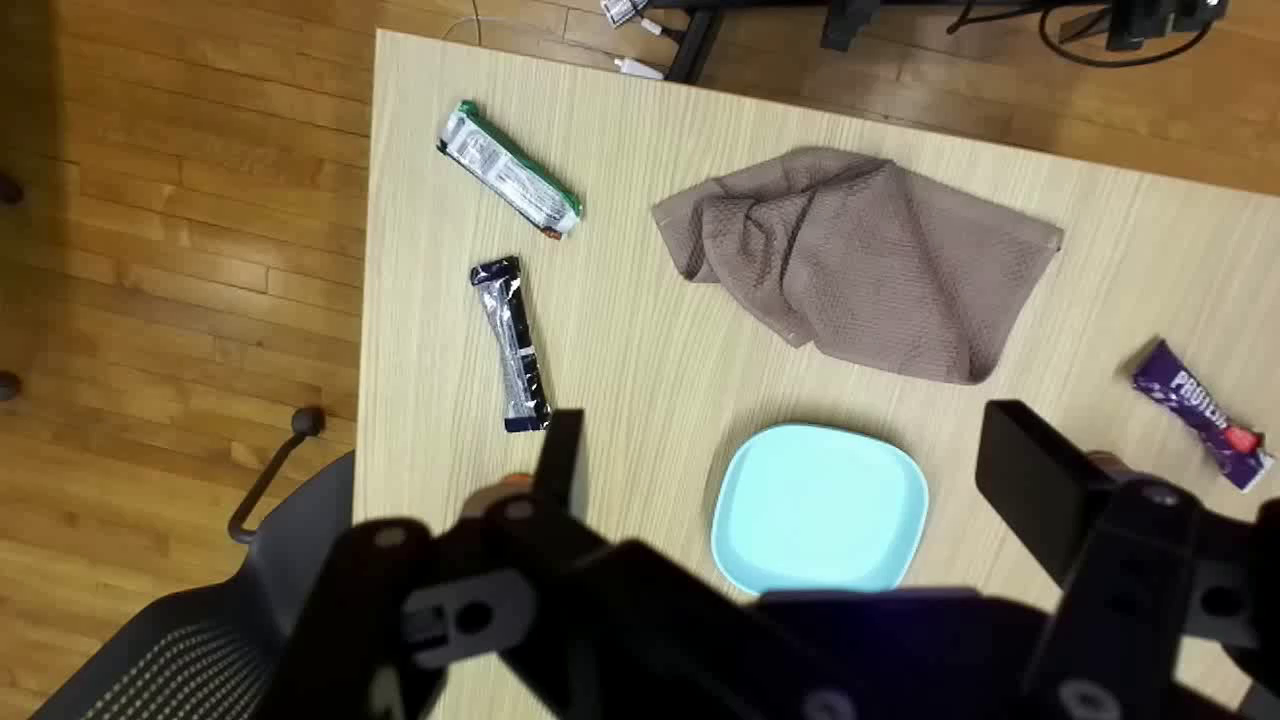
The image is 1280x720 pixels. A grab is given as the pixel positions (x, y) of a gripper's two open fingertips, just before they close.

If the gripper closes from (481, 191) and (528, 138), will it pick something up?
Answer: Yes

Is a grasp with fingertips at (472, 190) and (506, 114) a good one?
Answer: Yes

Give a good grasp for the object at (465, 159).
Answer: [[493, 199], [534, 145]]

